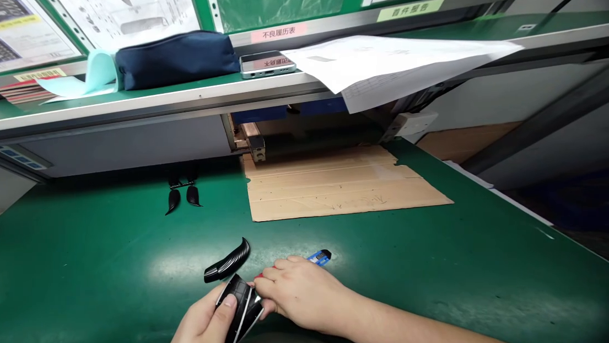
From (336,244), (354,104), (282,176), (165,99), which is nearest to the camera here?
(165,99)

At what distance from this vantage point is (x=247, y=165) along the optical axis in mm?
613

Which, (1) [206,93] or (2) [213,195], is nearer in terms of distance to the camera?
(1) [206,93]

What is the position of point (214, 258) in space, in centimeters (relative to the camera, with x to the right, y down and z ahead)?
(-20.5, 27.4, 37.2)

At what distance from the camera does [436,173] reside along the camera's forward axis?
2.236ft

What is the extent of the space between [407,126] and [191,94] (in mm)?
659

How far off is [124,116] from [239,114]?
0.372 meters

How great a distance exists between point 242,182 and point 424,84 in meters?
0.475

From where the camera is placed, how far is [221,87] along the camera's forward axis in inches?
8.68

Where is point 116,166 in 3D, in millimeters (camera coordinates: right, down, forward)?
(-764, -21, 508)

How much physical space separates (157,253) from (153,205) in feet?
0.618

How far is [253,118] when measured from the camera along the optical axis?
562mm

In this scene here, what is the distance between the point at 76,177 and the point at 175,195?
526 millimetres

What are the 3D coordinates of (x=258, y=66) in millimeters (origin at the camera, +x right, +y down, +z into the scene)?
(-95, -306, 362)

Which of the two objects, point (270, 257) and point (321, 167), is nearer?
point (270, 257)

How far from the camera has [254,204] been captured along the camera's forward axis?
49.0 cm

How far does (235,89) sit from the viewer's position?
229 mm

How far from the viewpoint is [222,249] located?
15.39 inches

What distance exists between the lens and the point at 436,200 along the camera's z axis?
1.938 feet

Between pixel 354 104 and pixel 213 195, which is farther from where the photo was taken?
pixel 213 195

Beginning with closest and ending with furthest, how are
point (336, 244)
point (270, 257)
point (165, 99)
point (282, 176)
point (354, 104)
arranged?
point (165, 99), point (354, 104), point (270, 257), point (336, 244), point (282, 176)

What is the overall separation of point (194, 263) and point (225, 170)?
37.0 cm

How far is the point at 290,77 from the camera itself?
0.245 meters
